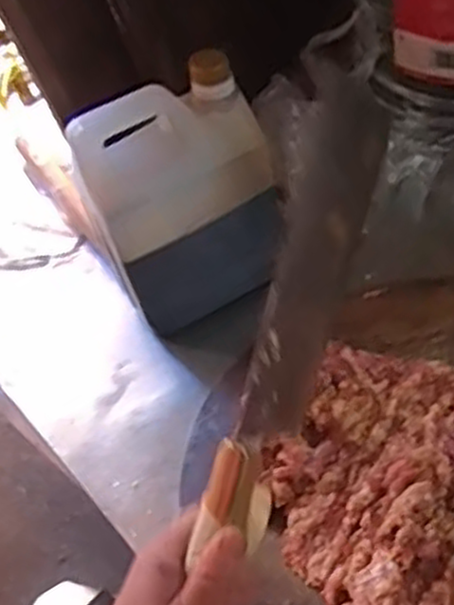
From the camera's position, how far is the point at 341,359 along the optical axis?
2.047 ft

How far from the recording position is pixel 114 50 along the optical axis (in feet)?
2.71

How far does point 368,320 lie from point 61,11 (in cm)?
39.5

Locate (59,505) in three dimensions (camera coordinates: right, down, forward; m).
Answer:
(-0.275, 0.341, 1.278)

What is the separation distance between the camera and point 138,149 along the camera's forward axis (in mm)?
700

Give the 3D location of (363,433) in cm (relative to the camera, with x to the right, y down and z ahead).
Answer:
(10.7, 10.3, 58.3)

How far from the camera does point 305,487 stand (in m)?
0.56

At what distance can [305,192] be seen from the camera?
1.178 feet

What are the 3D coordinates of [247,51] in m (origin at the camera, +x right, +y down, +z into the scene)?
(0.027, -0.234, 0.805)

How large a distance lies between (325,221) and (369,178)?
0.04m

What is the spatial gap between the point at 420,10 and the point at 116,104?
277 mm

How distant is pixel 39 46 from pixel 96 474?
399mm

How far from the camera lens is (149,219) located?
2.353 feet

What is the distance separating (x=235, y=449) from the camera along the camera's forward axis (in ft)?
1.22

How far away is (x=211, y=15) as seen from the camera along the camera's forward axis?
0.78 m

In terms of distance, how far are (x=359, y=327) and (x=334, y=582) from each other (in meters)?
0.25

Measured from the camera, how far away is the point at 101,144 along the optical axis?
0.69 metres

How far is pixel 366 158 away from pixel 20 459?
1.11 meters
